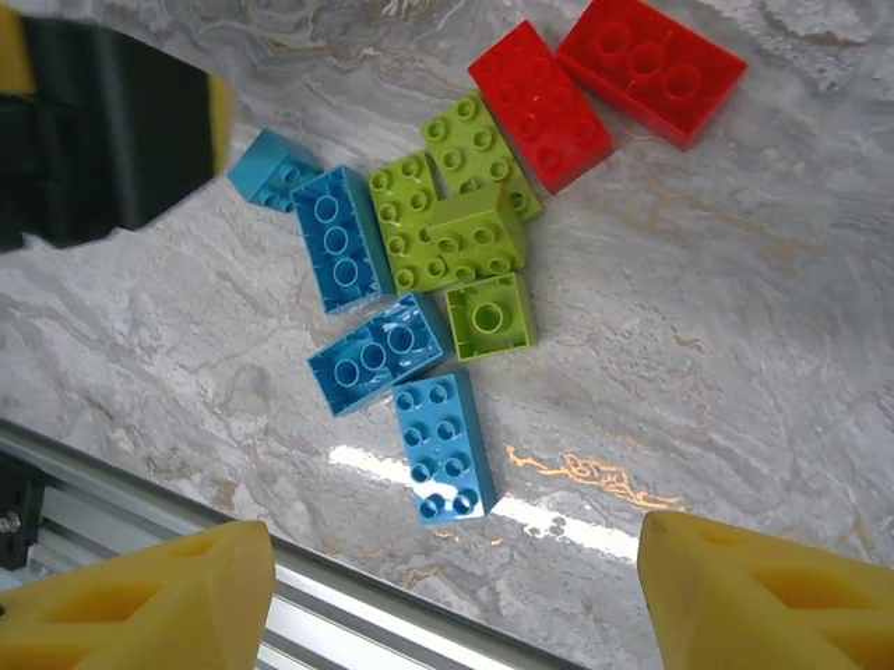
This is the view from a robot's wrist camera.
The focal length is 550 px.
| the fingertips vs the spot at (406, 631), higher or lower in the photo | Higher |
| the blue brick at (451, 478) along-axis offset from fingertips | 4.6 inches |
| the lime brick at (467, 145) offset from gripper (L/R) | Right: 0.3 inches |
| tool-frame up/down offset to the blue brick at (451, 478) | Down: 3.3 inches |
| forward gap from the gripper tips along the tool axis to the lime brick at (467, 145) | 7.4 inches |
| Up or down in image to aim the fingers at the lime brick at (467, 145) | Up |
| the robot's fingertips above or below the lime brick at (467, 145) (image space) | Below |
